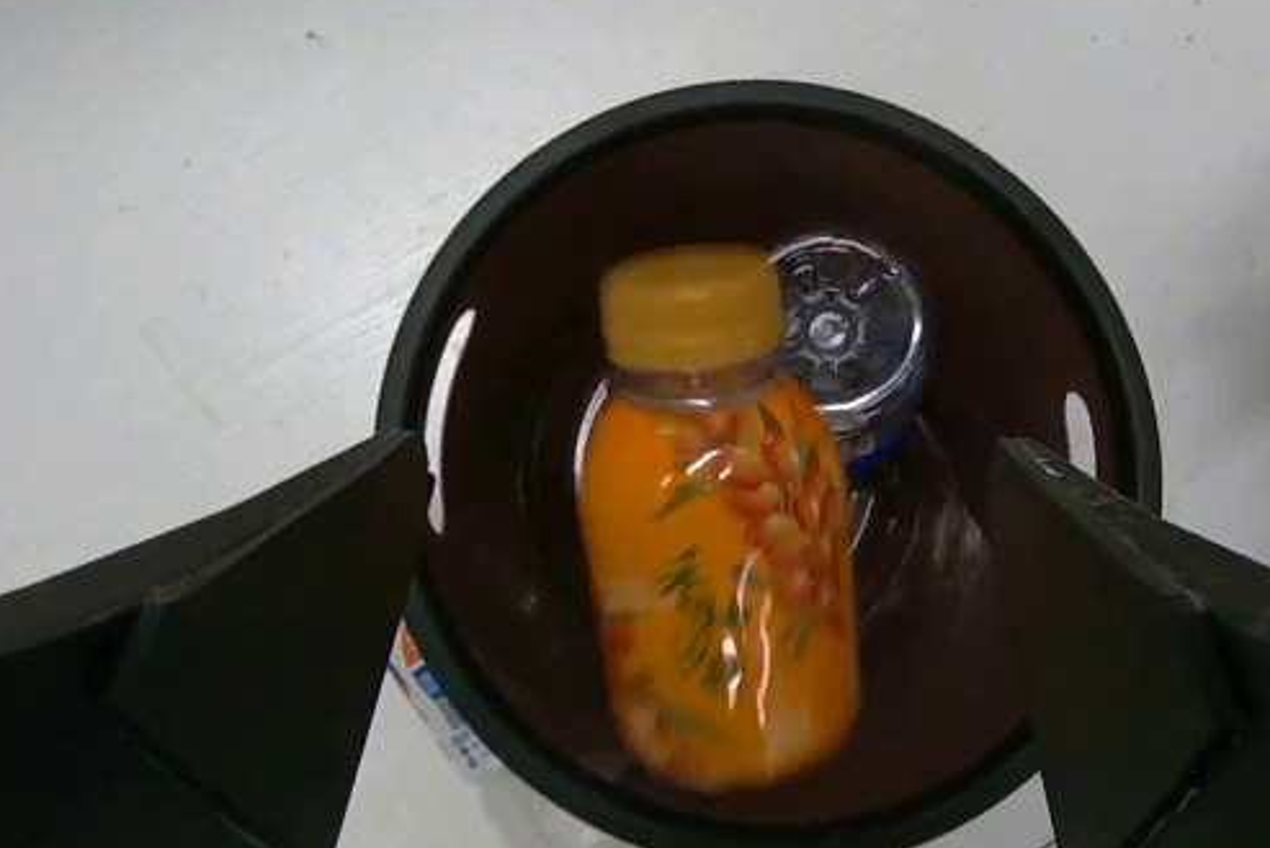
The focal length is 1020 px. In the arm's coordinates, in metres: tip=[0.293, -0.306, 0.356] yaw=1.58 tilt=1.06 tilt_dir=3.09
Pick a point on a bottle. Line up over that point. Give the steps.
Bottle: at (714, 493)
Where the gripper would land: (677, 482)
Offset right in the image ≈ 0.009 m
Offset up in the image ≈ -0.002 m
Image right, in the arm's axes = (cos(yaw), sin(yaw)) = (cos(1.58), sin(1.58)) = (-0.009, 1.000)
Image up, in the arm's axes = (-sin(yaw), cos(yaw)) = (-1.000, -0.009)
Move = offset right × image right + offset up × image up = 0.009 × (-0.009, 1.000) + (-0.002) × (-1.000, -0.009) = (0.002, 0.009) m
Target = tip + move = (0.293, -0.306) + (0.002, 0.009) = (0.295, -0.297) m
Distance to move = √(0.002² + 0.009²) = 0.009 m
Lined up to begin with (within 0.02 m)? 0.009 < 0.02, so yes
